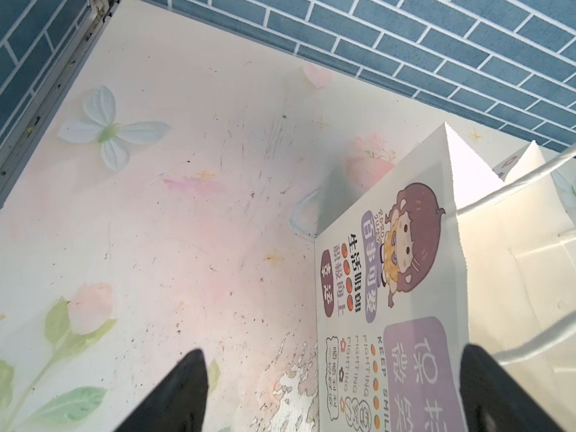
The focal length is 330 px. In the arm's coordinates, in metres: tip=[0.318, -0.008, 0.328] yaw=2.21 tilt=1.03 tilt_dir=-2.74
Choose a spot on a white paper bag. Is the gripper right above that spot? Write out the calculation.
White paper bag: at (430, 282)
Spot straight below the gripper: (217, 374)
Gap right in the image ≈ 0.098 m
Gap up in the image ≈ 0.043 m
Image right, in the arm's axes = (cos(yaw), sin(yaw)) = (cos(2.21), sin(2.21)) = (-0.597, 0.803)
Image up, in the arm's axes = (-sin(yaw), cos(yaw)) = (-0.803, -0.597)
Move = gap right * image right + gap up * image up = 0.098 * (-0.597, 0.803) + 0.043 * (-0.803, -0.597) = (-0.093, 0.053) m
Goal = tip + move = (0.318, -0.008) + (-0.093, 0.053) = (0.225, 0.045) m
Distance to move = sqrt((-0.093)^2 + 0.053^2) = 0.107 m
Lined up (within 0.02 m)? 0.107 >= 0.02, so no
